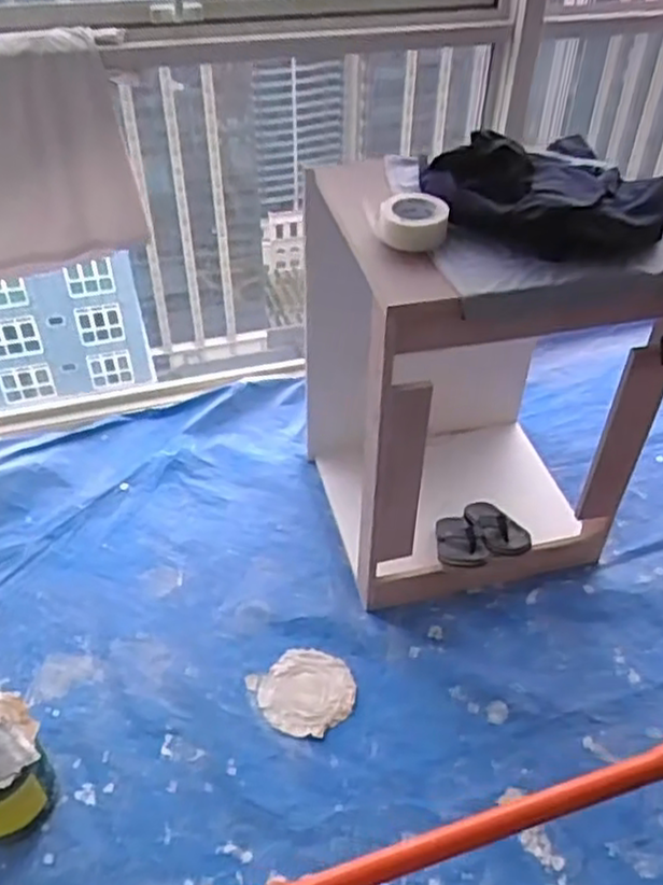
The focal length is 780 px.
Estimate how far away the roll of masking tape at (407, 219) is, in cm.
126.3
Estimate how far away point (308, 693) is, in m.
1.512
